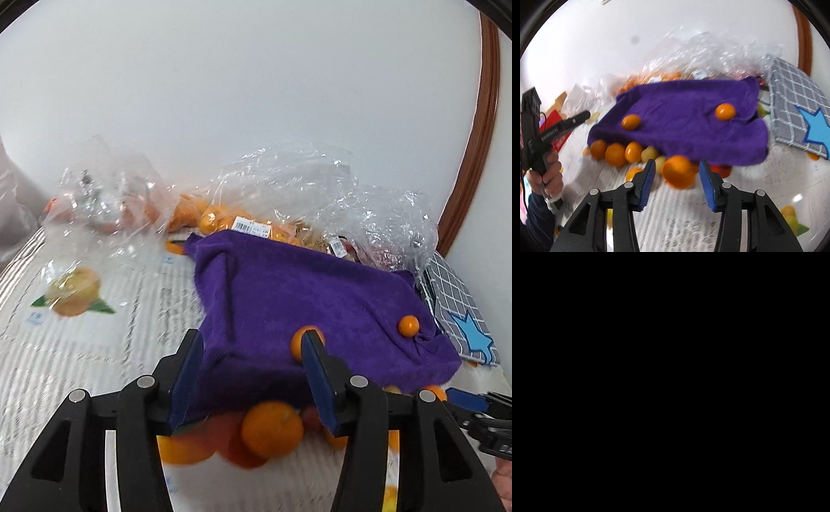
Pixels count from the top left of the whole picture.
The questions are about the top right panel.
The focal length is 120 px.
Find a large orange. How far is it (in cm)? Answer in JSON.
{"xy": [679, 171], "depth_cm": 12.6}
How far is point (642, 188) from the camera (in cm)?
7.4
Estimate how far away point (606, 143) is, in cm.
22.9
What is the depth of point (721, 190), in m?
0.071
